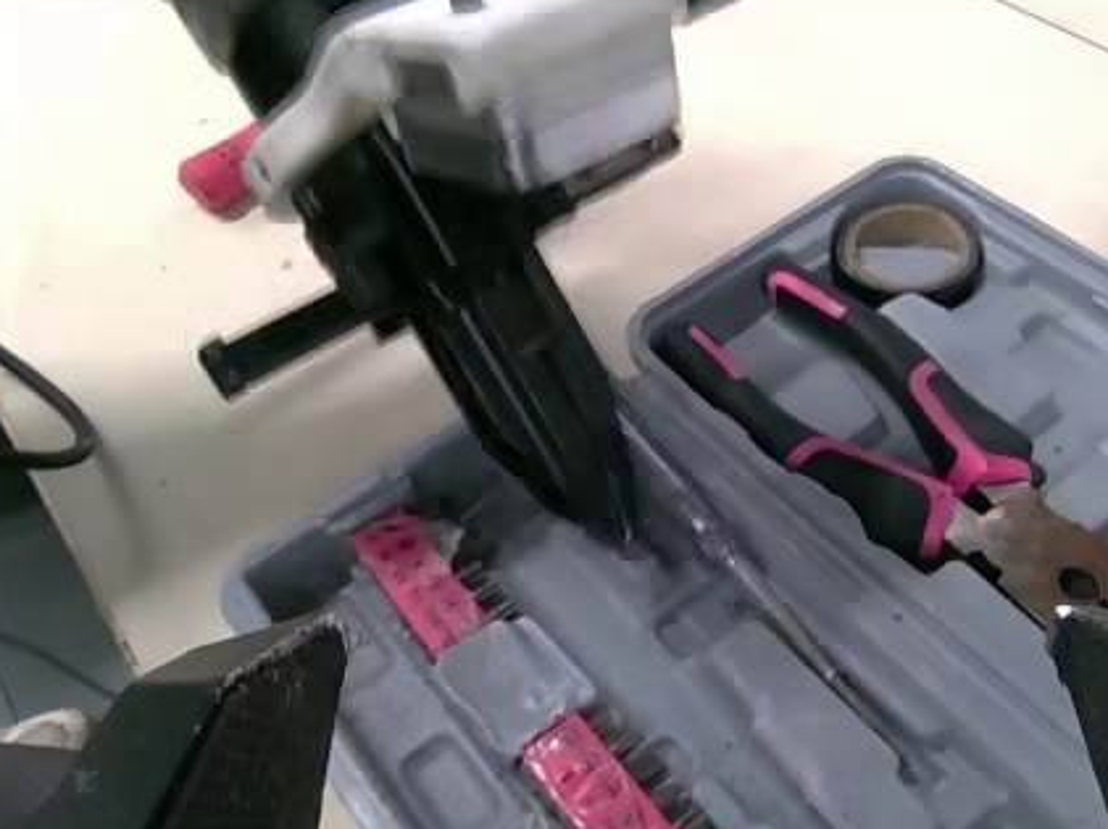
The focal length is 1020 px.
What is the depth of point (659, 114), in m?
0.18
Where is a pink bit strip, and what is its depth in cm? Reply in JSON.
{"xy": [430, 598], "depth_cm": 25.2}
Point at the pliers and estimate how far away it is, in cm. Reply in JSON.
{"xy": [1048, 561], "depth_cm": 23.9}
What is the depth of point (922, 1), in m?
0.40
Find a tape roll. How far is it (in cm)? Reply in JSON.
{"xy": [909, 246], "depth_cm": 31.2}
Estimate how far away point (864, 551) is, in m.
0.25
